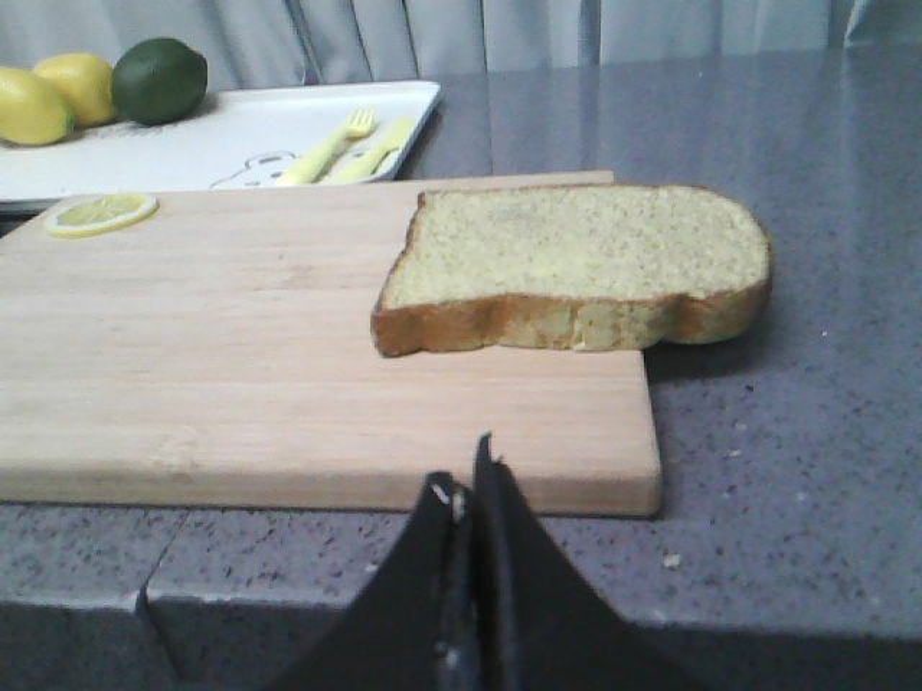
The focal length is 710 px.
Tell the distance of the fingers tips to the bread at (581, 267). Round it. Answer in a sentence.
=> The straight-line distance between the gripper tips and the bread at (581, 267) is 16 cm.
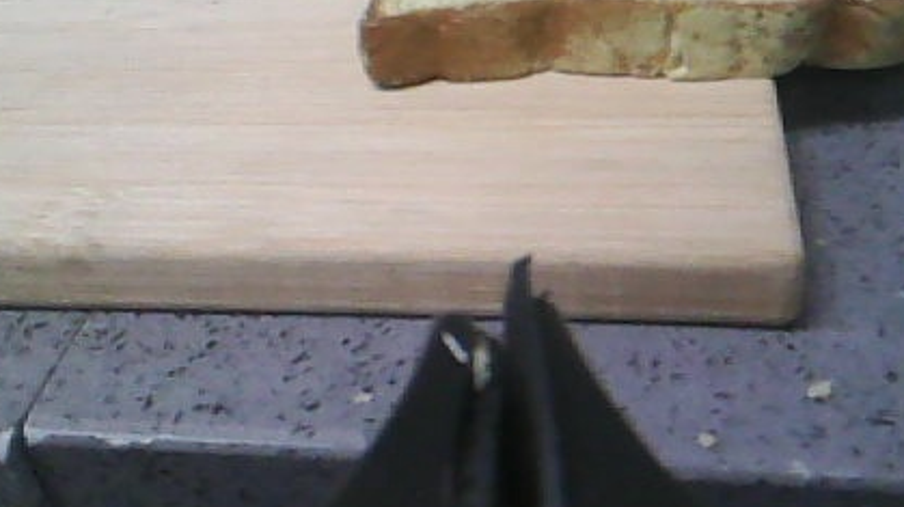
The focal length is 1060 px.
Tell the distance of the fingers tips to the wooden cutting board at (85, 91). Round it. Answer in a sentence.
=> The straight-line distance between the gripper tips and the wooden cutting board at (85, 91) is 18 cm.
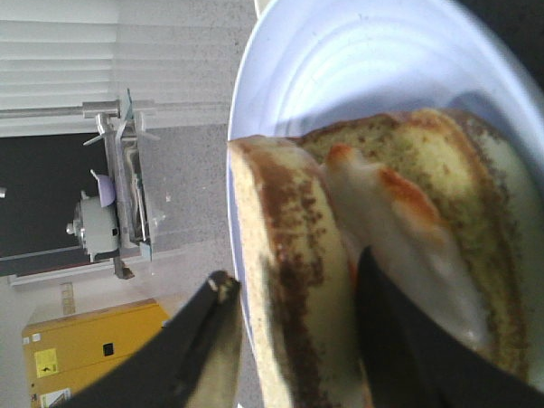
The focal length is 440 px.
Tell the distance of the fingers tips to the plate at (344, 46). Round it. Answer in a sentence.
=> The straight-line distance between the gripper tips and the plate at (344, 46) is 11 cm.
